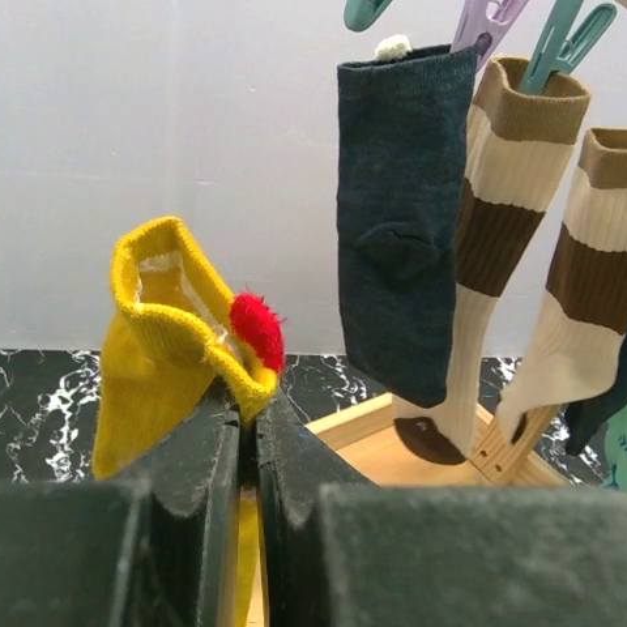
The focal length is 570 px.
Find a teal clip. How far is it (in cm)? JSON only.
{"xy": [561, 52], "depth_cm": 28.8}
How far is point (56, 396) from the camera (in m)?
0.654
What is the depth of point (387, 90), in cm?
27.6
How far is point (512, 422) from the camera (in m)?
0.522
